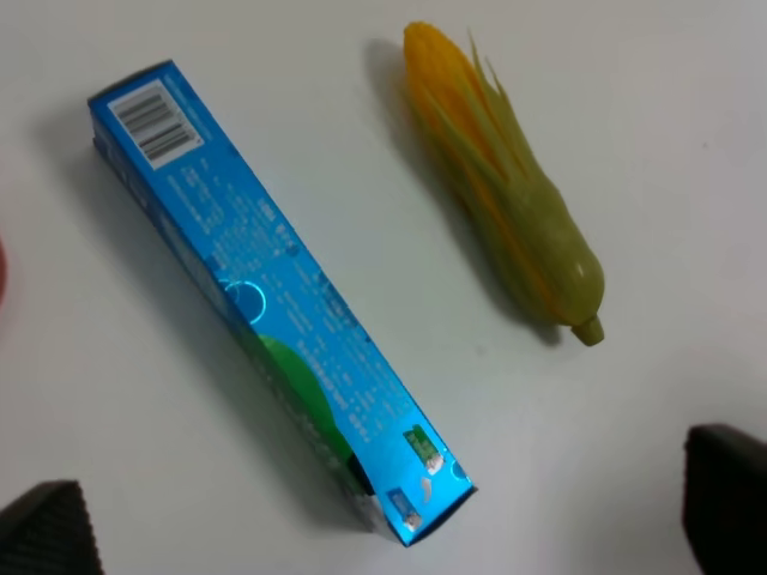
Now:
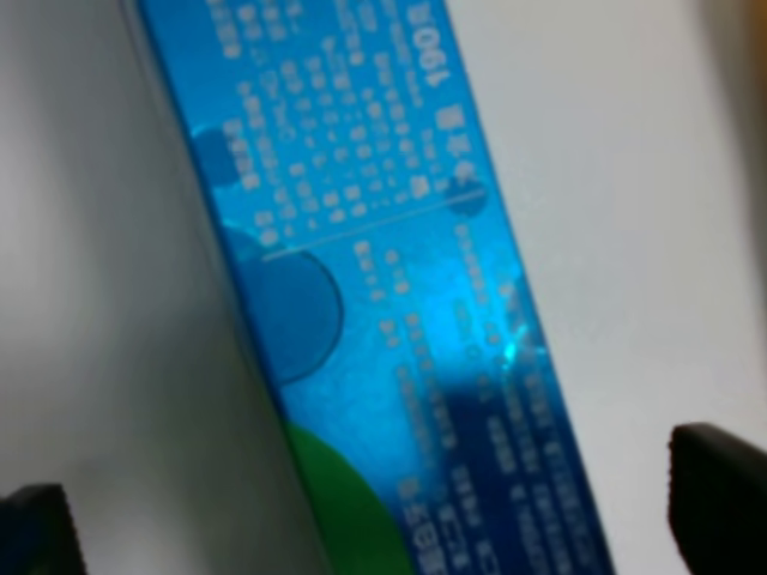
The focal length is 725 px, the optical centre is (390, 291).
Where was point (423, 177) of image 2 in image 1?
[277, 249]
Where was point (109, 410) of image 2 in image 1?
[192, 380]
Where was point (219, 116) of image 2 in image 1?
[209, 250]
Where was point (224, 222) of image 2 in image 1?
[219, 280]
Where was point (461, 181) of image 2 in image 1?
[290, 247]
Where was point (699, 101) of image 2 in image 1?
[407, 185]
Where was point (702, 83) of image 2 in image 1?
[406, 177]
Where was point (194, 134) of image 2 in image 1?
[203, 257]
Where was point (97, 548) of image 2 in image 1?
[203, 436]
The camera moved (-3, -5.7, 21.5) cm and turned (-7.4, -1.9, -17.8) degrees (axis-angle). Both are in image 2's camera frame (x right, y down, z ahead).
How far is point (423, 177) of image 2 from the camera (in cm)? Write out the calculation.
Match in image 1: (277, 249)
Lens distortion: small
With the camera's turn undone = (277, 249) rotated by (7.4, 1.9, 17.8) degrees = (332, 126)
Disparity in x = 332 - 423 = -91 px
Pixels from centre = 332 - 390 = -58 px
Depth = (focal length * move right - pixels from centre * move ahead) / disparity = (725 * (-3) - (-58) * 21.5) / (-91) = (-2175 - (-1247)) / (-91) = -928 / (-91) = 10.2 cm
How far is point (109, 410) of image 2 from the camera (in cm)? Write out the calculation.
Match in image 1: (192, 380)
Lens distortion: small
With the camera's turn undone = (192, 380) rotated by (7.4, 1.9, 17.8) degrees = (215, 227)
Disparity in y = 227 - 410 = -183 px
Pixels from centre = 227 - 291 = -64 px
Depth = (focal length * move down - pixels from centre * move ahead) / disparity = (725 * (-5.7) - (-64) * 21.5) / (-183) = (-4132.5 - (-1376)) / (-183) = -2756.5 / (-183) = 15.1 cm
